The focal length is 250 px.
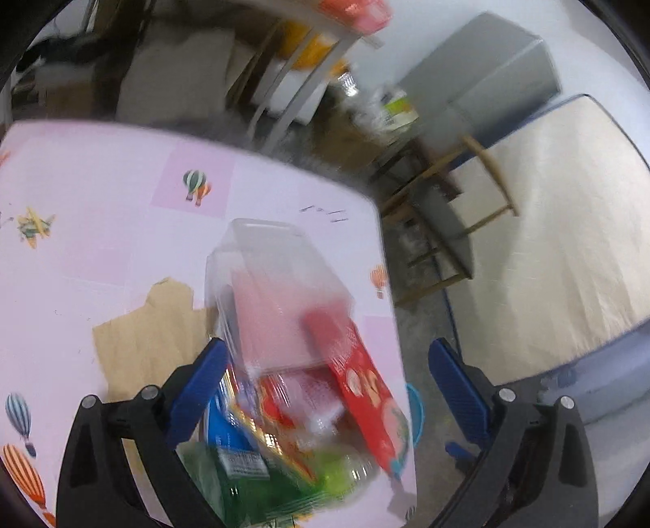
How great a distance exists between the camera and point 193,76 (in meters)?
0.700

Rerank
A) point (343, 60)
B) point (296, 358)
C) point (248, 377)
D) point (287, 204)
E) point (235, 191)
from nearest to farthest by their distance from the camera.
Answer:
point (248, 377)
point (296, 358)
point (235, 191)
point (287, 204)
point (343, 60)

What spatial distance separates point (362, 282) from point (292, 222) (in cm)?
13.7

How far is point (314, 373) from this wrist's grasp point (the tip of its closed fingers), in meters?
0.095

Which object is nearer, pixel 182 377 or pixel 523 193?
pixel 182 377

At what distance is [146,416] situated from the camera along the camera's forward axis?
0.053 metres

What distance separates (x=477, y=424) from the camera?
0.201 ft

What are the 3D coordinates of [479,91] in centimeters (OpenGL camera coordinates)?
(95.6, 112.2, -101.6)

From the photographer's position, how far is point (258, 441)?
0.151m

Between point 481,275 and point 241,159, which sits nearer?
point 241,159

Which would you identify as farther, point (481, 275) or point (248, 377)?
point (481, 275)

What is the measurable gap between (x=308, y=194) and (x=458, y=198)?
1478 mm

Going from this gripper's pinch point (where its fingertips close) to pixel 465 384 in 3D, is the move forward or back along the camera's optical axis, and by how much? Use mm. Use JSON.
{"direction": "back", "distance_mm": 56}

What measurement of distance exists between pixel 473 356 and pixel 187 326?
5.006ft

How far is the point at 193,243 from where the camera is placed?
0.258 metres

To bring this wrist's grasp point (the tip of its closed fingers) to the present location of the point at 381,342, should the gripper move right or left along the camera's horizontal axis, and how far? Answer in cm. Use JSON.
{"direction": "right", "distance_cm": 8.5}

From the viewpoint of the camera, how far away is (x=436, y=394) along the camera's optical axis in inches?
42.90

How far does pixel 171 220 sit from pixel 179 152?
4.78 inches

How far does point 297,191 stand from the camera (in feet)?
1.238

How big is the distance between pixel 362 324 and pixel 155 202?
32.0cm

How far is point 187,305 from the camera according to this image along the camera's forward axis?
0.717ft

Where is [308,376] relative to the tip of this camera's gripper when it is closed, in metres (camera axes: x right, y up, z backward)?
(-0.013, -0.055, -0.074)

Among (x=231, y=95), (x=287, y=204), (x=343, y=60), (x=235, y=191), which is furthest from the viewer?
(x=343, y=60)

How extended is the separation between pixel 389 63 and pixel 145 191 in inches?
78.61

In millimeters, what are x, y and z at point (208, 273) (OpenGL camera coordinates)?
(-127, -1, -253)

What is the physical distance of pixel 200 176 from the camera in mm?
292

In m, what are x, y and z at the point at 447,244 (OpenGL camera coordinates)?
(0.441, 0.103, -0.823)
